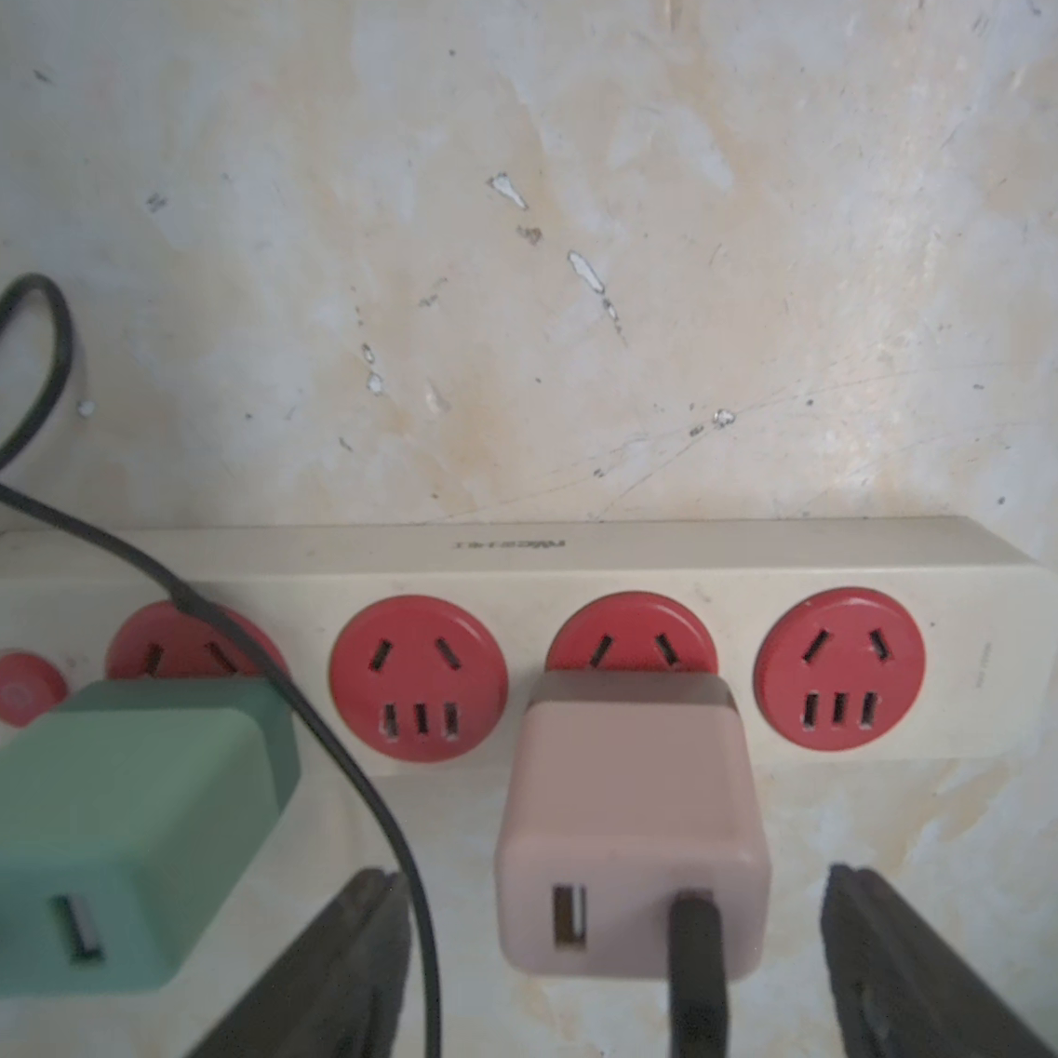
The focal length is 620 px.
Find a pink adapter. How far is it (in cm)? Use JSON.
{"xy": [628, 819], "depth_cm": 9.1}
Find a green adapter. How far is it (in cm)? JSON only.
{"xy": [83, 854], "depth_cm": 8.2}
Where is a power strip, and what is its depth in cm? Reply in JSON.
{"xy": [33, 595], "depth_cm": 11.7}
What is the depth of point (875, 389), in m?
0.144
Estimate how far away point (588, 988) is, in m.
0.199
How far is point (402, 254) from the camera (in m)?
0.131
